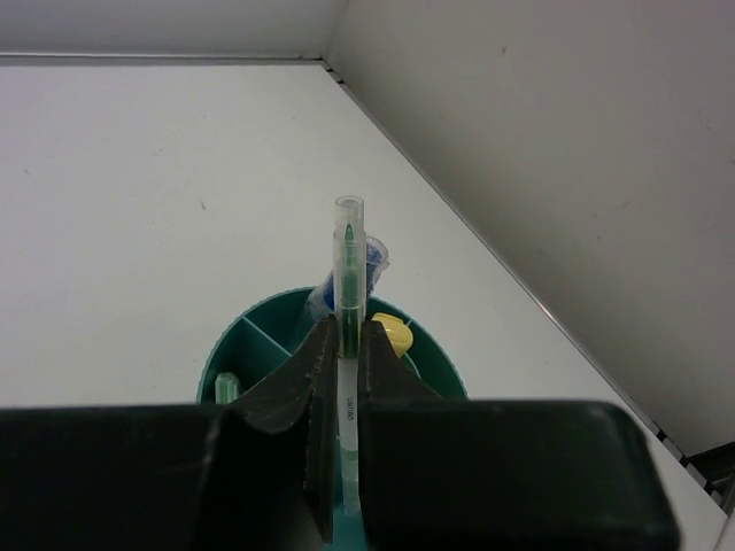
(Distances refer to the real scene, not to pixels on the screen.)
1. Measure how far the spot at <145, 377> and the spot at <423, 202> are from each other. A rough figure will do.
I get 35cm.
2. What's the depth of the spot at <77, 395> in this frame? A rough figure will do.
Depth: 27cm.
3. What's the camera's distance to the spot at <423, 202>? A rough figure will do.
Its depth is about 53cm.
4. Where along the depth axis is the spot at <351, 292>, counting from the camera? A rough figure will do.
It's 14cm away.
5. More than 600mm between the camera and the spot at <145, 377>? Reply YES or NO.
NO.
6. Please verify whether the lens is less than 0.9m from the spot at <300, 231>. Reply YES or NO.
YES.
